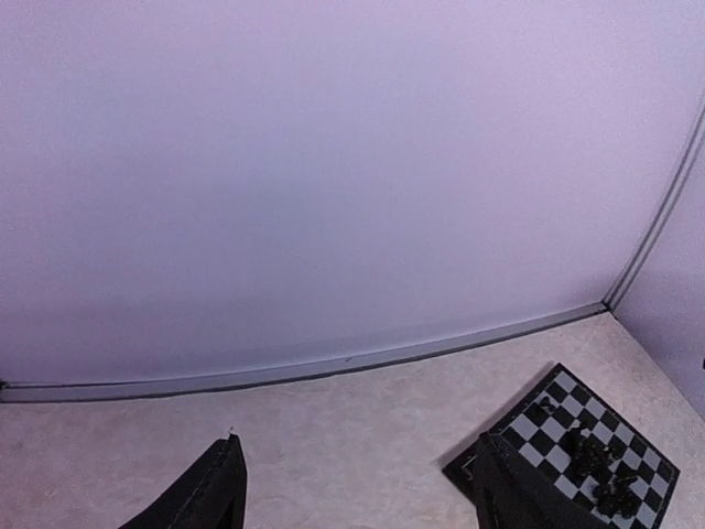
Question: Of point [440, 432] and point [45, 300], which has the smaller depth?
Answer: point [45, 300]

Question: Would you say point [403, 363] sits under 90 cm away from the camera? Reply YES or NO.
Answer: YES.

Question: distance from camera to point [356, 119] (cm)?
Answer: 33

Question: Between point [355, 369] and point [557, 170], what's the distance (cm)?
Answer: 38

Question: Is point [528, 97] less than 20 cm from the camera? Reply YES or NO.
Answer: NO.

